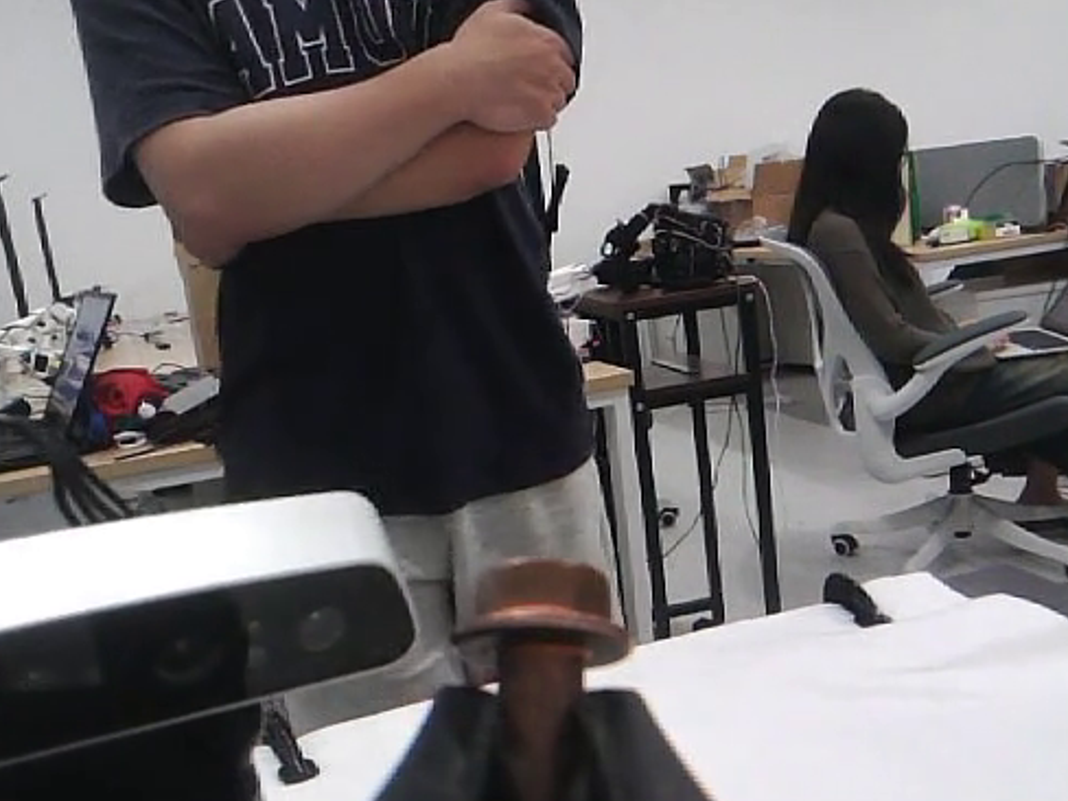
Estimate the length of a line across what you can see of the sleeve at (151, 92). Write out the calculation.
Real size ≈ 12.1 cm
Edges: (93, 102), (240, 78)
Size in the image = √((240 − 93)² + (102 − 78)²) = 149 px
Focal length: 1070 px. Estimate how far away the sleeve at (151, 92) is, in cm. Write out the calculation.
Distance from the camera = focal length × real size / size in the image = 1070 × 12.1 / 149 = 86.9 cm
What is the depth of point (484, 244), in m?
1.019
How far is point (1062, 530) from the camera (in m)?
2.858
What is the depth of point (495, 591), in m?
0.114
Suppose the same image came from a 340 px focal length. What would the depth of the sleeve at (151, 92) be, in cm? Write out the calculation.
Distance from the camera = focal length × real size / size in the image = 340 × 12.1 / 149 = 27.6 cm
